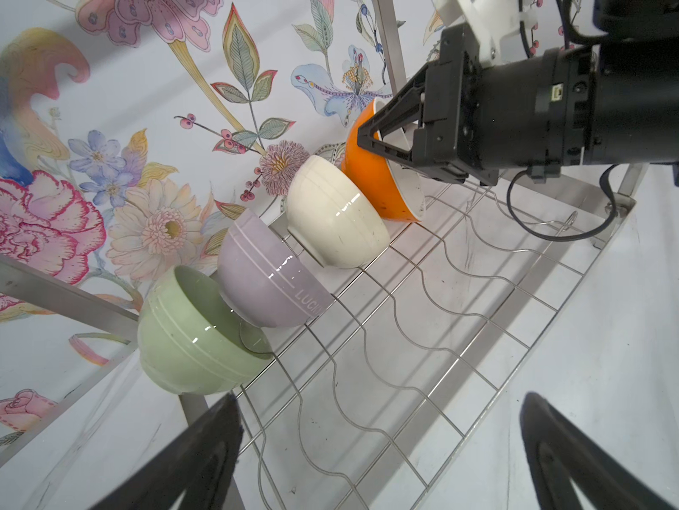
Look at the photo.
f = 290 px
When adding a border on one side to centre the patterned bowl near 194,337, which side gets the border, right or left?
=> left
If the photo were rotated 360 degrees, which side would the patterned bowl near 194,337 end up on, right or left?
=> left
